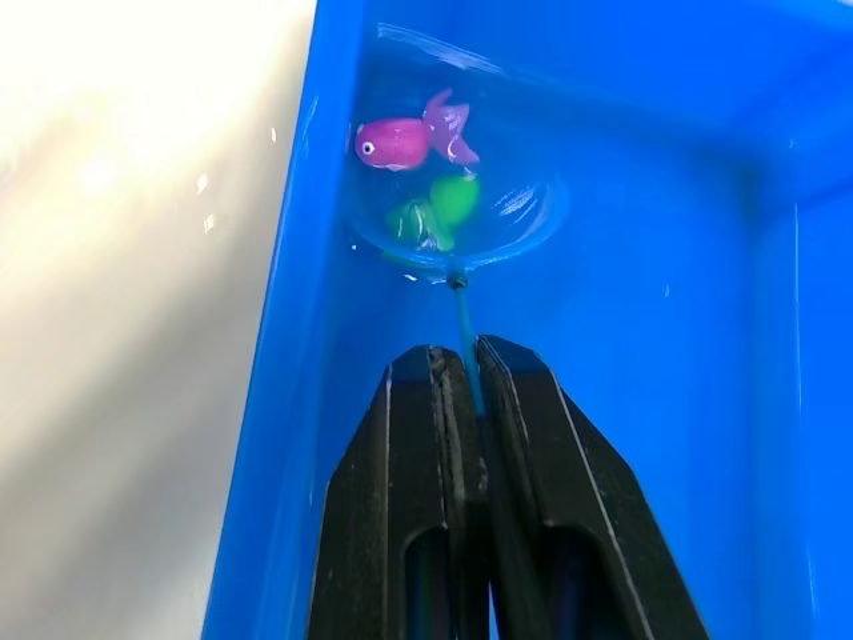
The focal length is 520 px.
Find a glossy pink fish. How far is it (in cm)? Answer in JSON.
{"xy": [399, 138], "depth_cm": 16.3}
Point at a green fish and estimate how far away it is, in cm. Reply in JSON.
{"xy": [440, 208], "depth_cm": 16.4}
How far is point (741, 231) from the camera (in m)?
0.201
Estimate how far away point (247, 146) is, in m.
0.183
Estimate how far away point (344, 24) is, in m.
0.115
